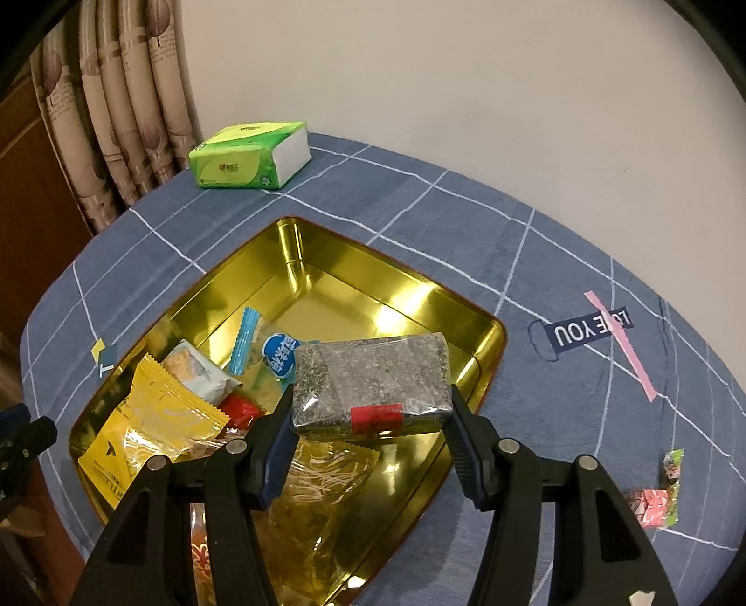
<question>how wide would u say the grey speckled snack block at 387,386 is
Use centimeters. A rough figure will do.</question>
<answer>4</answer>
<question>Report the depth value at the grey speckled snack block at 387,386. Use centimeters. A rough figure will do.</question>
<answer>10</answer>
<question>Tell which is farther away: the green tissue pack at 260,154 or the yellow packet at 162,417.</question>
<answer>green tissue pack</answer>
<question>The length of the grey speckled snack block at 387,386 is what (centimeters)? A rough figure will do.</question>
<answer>6</answer>
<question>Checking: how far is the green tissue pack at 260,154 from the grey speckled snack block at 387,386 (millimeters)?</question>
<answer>287</answer>
